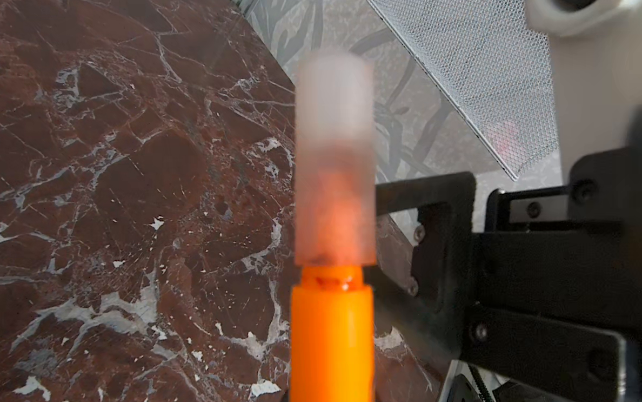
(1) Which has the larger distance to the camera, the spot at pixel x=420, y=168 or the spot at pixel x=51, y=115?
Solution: Of the spot at pixel x=420, y=168 and the spot at pixel x=51, y=115, the camera is farther from the spot at pixel x=420, y=168.
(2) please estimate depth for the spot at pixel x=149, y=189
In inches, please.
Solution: The camera depth at the spot at pixel x=149, y=189 is 13.2 inches.
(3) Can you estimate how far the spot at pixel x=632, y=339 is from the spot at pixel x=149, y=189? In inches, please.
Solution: Straight-line distance, the spot at pixel x=149, y=189 to the spot at pixel x=632, y=339: 13.4 inches.
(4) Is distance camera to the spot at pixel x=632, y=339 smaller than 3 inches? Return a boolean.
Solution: false
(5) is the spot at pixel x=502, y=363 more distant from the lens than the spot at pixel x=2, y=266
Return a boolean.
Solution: false
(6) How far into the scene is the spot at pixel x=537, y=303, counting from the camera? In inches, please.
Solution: The distance between the lens and the spot at pixel x=537, y=303 is 4.7 inches.
